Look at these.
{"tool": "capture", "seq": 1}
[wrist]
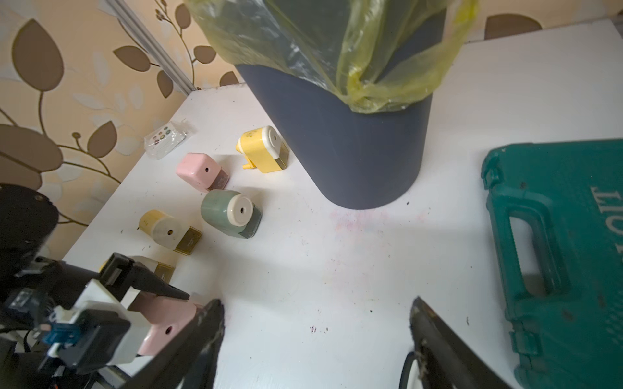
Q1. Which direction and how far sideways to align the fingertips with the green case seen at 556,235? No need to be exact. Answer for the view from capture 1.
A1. Right 23 centimetres

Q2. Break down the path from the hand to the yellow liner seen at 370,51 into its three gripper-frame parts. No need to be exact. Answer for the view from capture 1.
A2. Right 3 centimetres, up 10 centimetres and forward 10 centimetres

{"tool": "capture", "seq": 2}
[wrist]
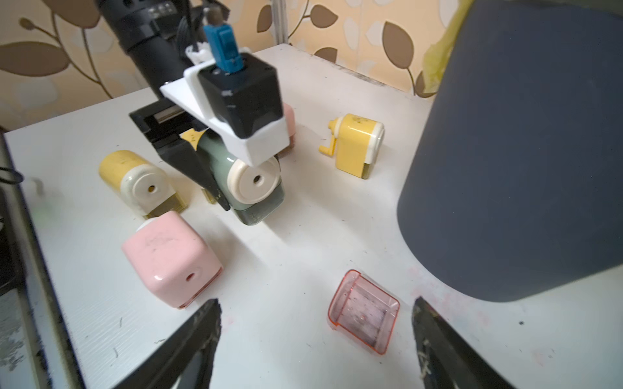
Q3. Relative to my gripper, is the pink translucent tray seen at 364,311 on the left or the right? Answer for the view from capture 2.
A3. Right

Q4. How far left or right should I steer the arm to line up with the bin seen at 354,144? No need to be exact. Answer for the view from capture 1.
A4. Right 4 centimetres

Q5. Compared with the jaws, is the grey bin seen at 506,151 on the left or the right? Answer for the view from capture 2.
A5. Right

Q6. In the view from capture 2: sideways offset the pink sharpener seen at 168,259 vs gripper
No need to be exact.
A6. Left 13 centimetres

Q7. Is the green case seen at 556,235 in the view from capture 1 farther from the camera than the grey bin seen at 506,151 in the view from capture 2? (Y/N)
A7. Y

